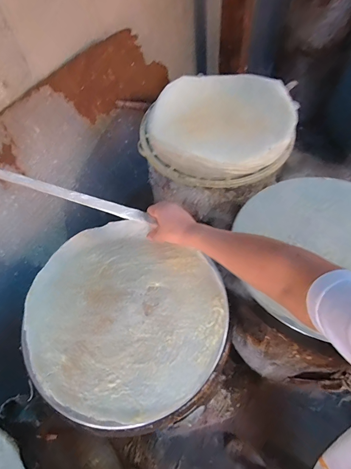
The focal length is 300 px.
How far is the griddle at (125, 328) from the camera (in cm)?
55.7
